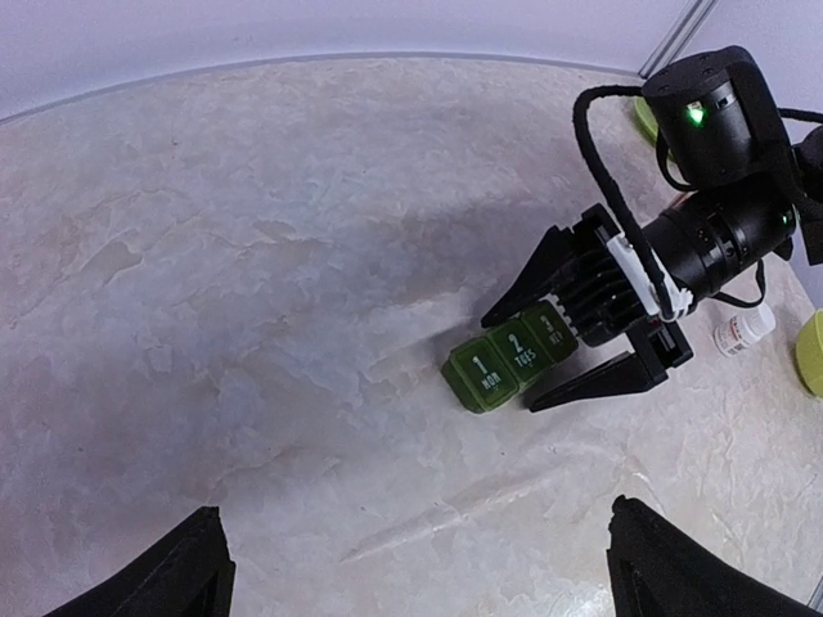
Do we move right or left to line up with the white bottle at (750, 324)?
Right
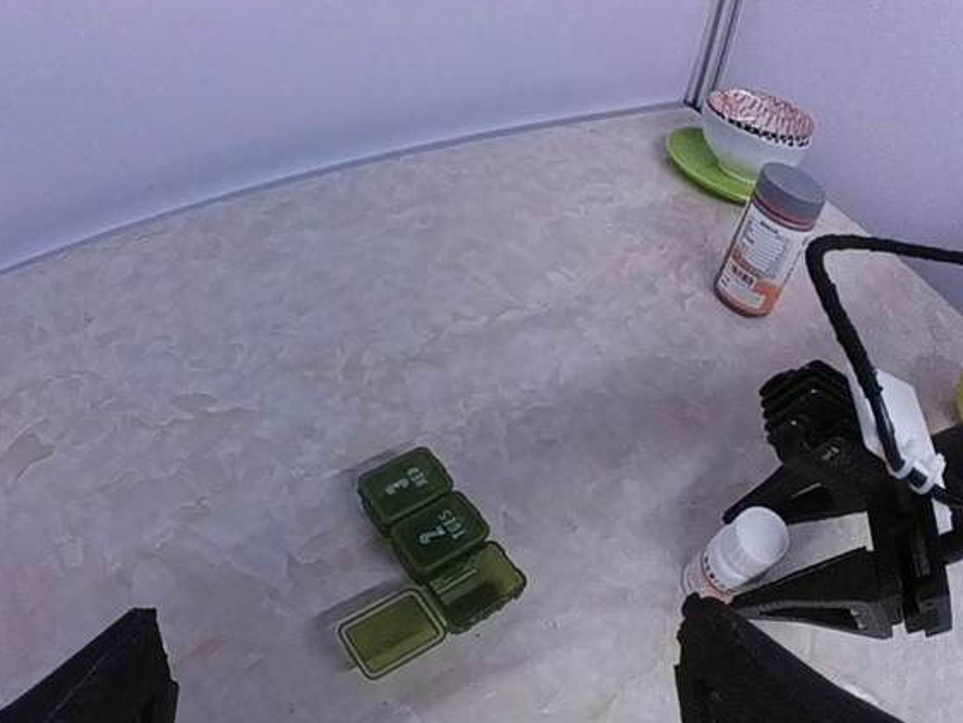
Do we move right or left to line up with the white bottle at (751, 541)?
Right
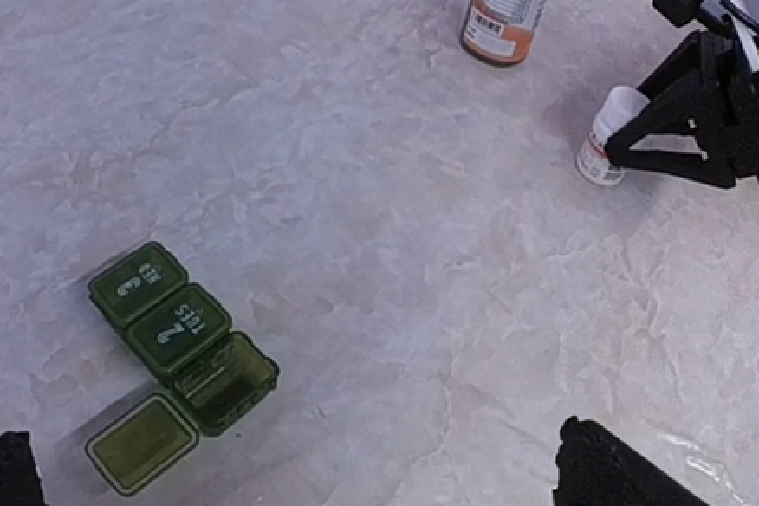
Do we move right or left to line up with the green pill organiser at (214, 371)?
Left
